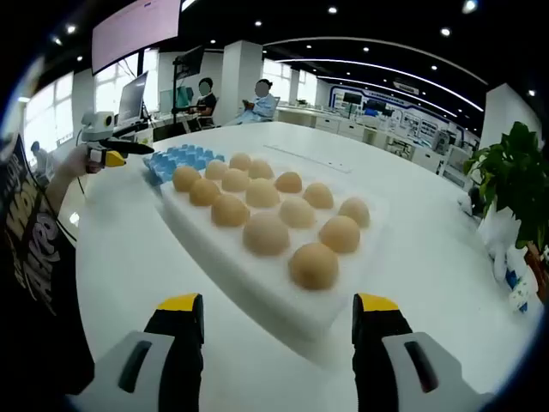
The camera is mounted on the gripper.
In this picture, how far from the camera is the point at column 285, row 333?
Around 12.4 cm.
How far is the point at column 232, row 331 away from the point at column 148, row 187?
Roughly 32.3 cm in a straight line.
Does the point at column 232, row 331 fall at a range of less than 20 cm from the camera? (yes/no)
yes
